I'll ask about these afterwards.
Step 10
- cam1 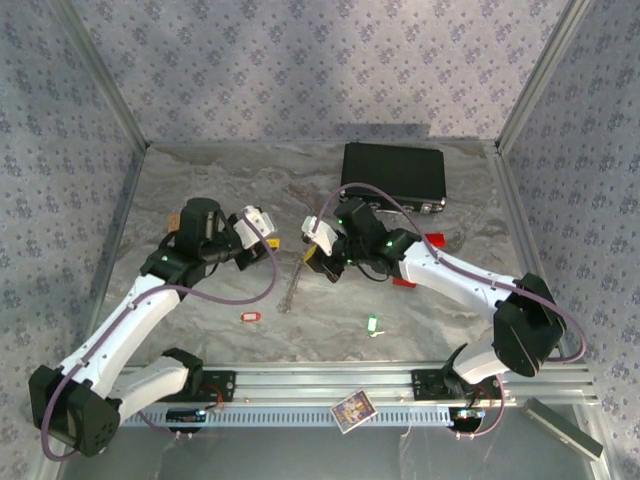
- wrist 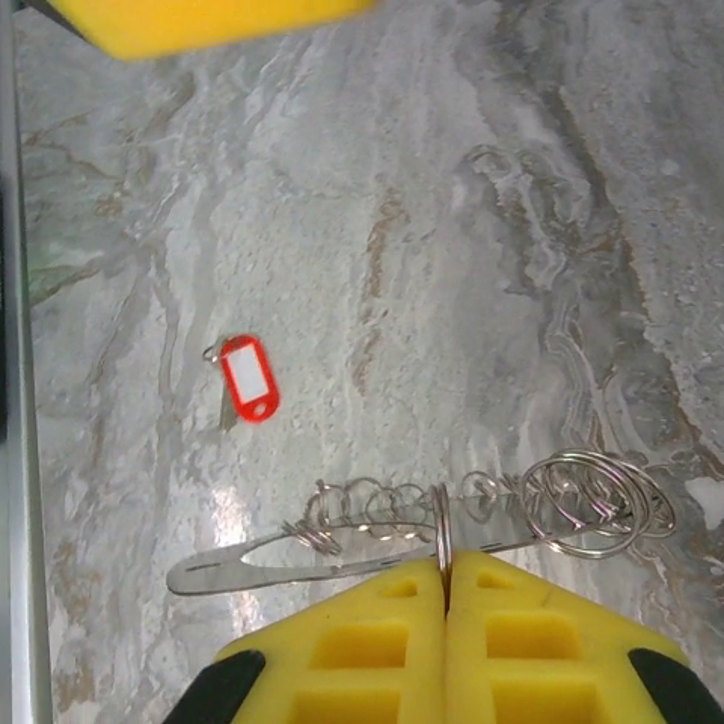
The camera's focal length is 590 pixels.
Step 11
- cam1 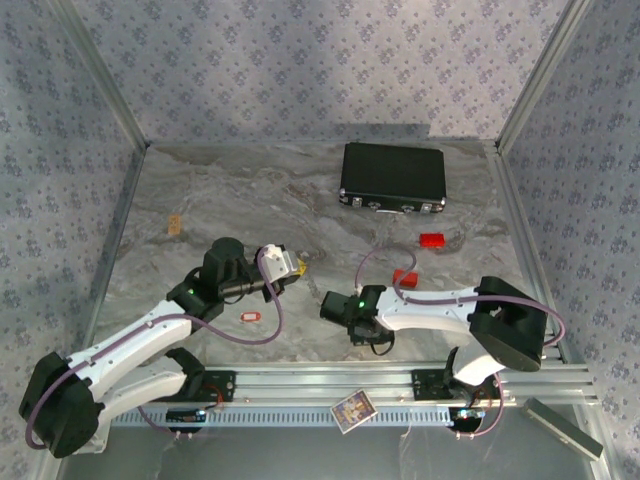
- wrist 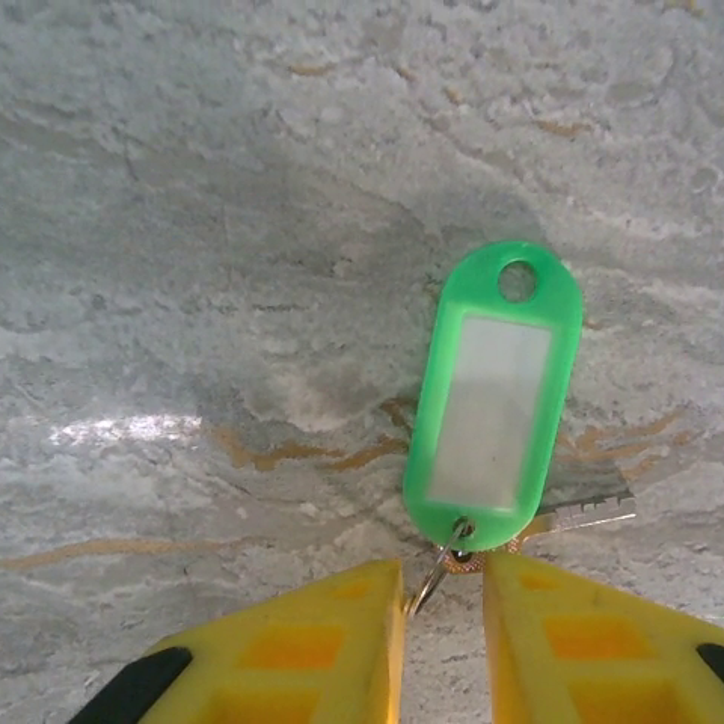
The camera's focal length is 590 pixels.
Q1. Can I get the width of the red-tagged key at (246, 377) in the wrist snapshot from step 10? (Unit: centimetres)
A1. 2.4 centimetres

